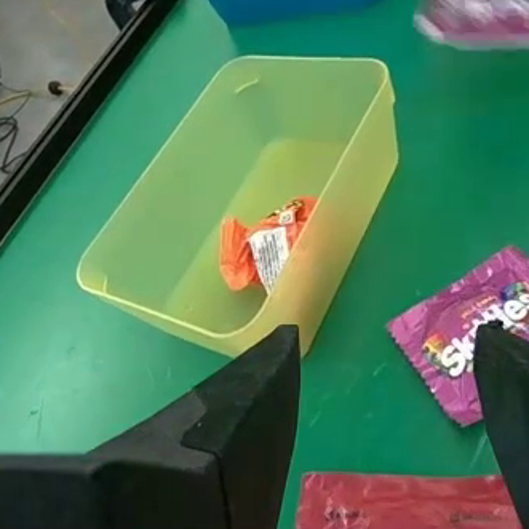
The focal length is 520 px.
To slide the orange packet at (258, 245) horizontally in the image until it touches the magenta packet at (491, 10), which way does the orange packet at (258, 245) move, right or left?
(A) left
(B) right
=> B
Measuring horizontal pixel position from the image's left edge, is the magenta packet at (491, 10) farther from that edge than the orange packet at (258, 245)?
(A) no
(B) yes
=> B
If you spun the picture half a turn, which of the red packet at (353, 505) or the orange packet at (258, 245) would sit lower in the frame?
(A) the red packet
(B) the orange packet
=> B
